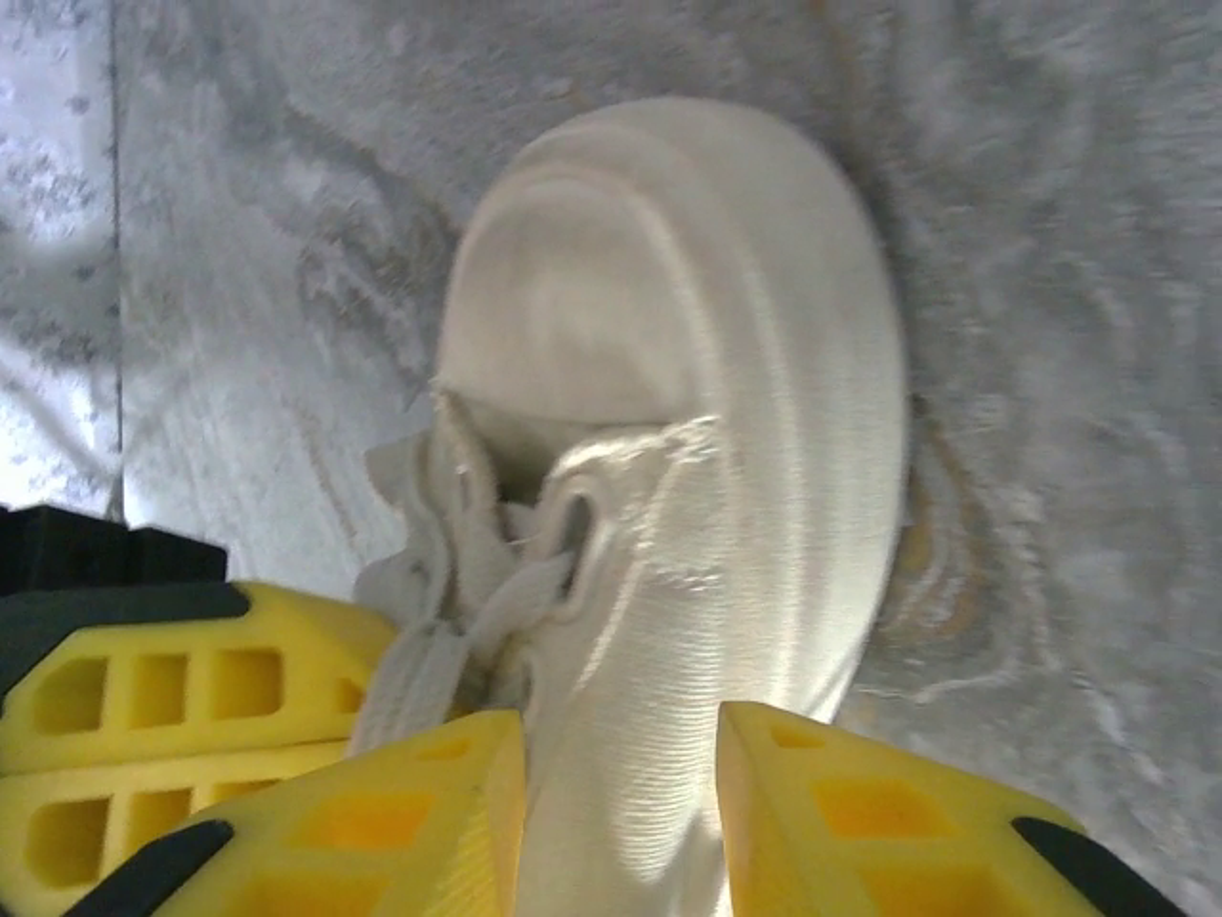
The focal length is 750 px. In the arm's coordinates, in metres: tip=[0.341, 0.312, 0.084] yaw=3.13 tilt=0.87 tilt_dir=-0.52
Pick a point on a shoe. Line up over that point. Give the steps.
Shoe: pixel (652, 488)
Where the gripper would land: (769, 676)
Offset right in the picture ~ -0.007 m
Offset up in the picture ~ 0.030 m
Picture right, in the arm's axes = (cos(yaw), sin(yaw)) = (cos(3.13), sin(3.13)) = (-1.000, 0.012)
Picture up, in the arm's axes = (-sin(yaw), cos(yaw)) = (-0.012, -1.000)
Move = offset right * picture right + offset up * picture up = -0.007 * (-1.000, 0.012) + 0.030 * (-0.012, -1.000) = (0.007, -0.030) m
Target = tip + move = (0.341, 0.312) + (0.007, -0.030) = (0.348, 0.282) m
Distance to move = sqrt(0.007**2 + (-0.030)**2) = 0.031 m
Lined up before the move (within 0.02 m)? 0.031 >= 0.02, so no
